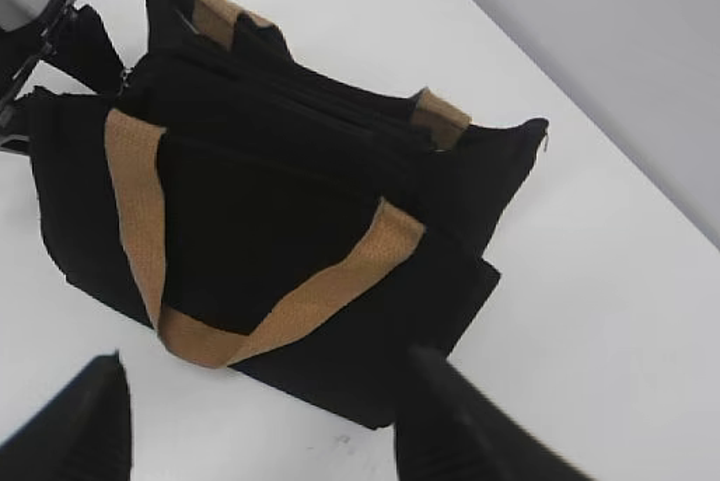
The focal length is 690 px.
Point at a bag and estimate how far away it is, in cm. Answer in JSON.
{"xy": [286, 234], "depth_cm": 33.1}
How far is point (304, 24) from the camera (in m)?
0.552
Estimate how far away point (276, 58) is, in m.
0.324
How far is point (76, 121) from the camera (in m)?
0.310
